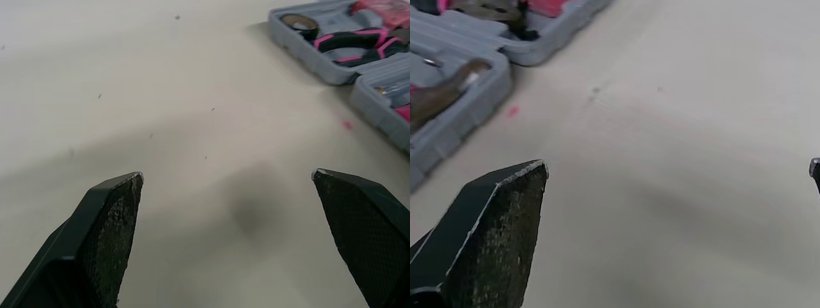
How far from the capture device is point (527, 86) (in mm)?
233

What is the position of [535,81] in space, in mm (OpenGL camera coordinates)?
(-48, 44, -235)

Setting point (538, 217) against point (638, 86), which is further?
point (638, 86)

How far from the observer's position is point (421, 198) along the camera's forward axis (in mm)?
188

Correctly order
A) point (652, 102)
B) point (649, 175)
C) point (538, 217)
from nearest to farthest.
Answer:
point (538, 217) → point (649, 175) → point (652, 102)

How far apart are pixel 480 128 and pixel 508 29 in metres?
0.073

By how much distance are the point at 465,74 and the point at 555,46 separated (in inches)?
2.27

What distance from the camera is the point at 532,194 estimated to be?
93 mm

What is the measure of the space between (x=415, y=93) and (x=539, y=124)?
6.8cm

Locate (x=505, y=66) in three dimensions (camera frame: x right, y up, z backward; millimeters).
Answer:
(-62, 49, -220)

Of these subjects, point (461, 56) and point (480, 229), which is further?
point (461, 56)

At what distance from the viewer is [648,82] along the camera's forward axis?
0.747ft

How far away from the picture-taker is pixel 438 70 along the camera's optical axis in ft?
0.754

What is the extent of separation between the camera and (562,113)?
0.218 metres

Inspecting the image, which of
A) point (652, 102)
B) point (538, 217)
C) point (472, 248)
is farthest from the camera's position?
point (652, 102)

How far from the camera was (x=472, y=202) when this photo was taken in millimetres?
69

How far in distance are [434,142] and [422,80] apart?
0.051 metres

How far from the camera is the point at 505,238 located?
0.075 metres

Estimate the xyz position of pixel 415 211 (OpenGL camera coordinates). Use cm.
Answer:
(-9.3, -2.7, -18.4)

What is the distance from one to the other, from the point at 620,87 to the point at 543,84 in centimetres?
4.6

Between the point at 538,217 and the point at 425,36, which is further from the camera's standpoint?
the point at 425,36

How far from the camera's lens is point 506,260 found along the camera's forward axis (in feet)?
0.246
